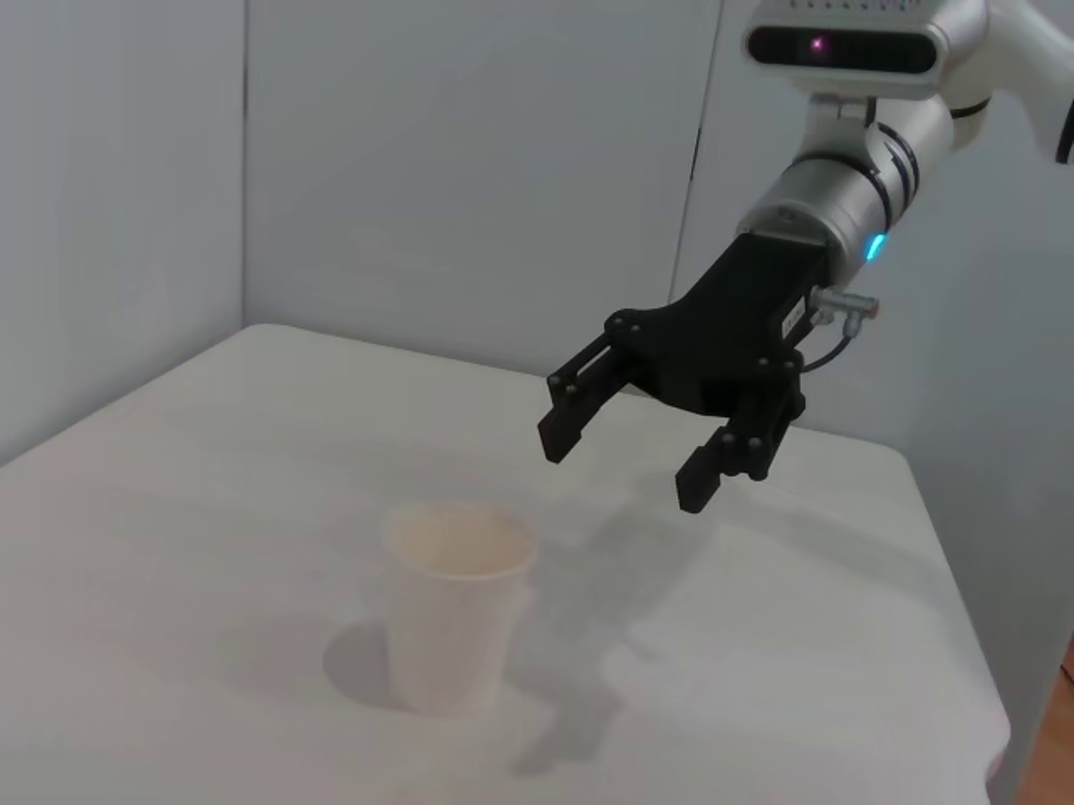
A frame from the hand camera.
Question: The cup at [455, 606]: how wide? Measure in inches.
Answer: 2.5 in

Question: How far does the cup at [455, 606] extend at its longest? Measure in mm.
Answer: 99 mm

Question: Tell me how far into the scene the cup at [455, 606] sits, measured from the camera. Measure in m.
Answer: 0.446 m

